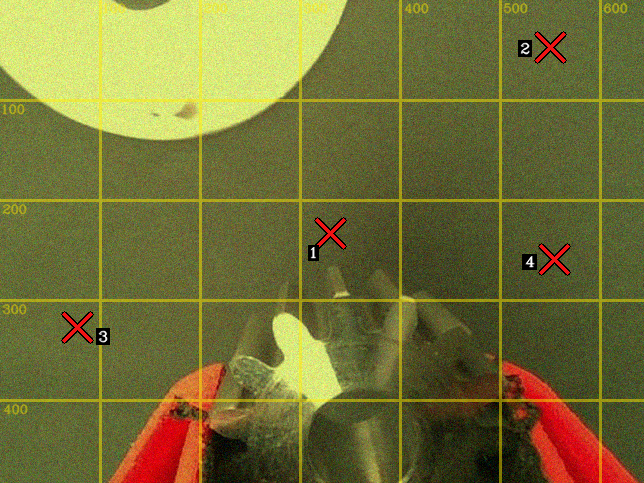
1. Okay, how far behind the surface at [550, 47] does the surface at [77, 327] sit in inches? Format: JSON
{"answer_in": 1.6}
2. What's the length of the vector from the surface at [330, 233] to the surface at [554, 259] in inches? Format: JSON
{"answer_in": 3.3}
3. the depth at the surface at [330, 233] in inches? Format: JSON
{"answer_in": 8.4}
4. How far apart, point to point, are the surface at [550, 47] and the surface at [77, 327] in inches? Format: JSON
{"answer_in": 8.2}
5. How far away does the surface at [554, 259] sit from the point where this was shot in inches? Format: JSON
{"answer_in": 8.3}
